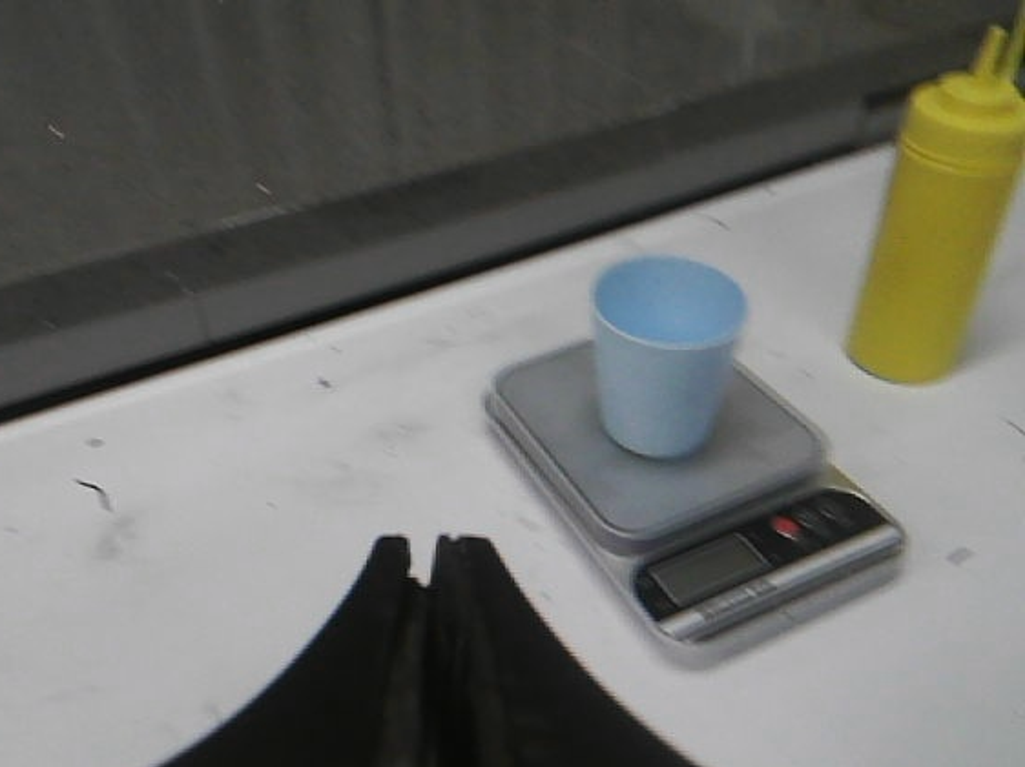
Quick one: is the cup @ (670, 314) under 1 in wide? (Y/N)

N

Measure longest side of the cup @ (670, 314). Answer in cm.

10.3 cm

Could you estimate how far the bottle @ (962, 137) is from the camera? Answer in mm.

462 mm

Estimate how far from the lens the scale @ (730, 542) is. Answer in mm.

444 mm

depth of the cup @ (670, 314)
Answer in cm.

47.3 cm

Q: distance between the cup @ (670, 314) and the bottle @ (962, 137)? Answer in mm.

171 mm

